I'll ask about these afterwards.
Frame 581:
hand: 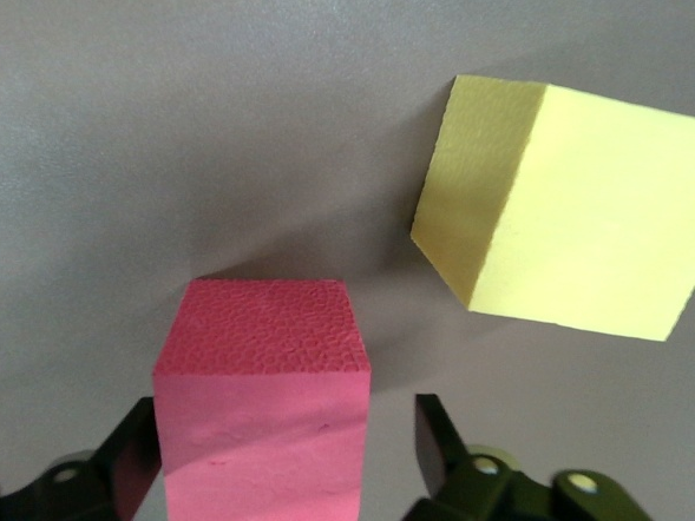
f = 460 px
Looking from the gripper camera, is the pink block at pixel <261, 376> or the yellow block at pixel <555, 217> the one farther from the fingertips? The yellow block
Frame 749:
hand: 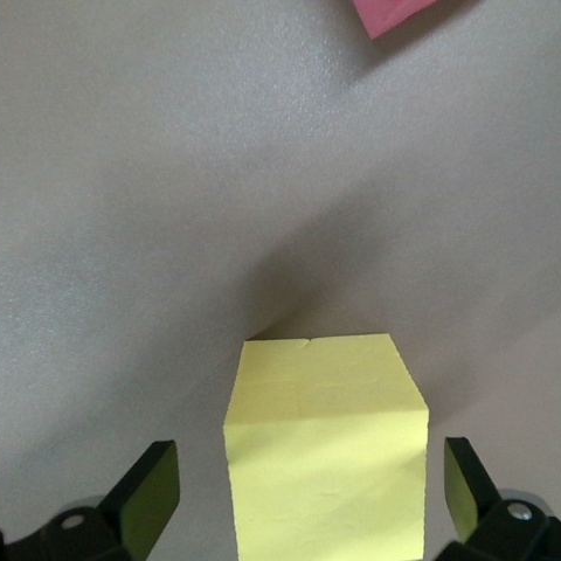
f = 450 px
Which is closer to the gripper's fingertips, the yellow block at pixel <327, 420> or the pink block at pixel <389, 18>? The yellow block
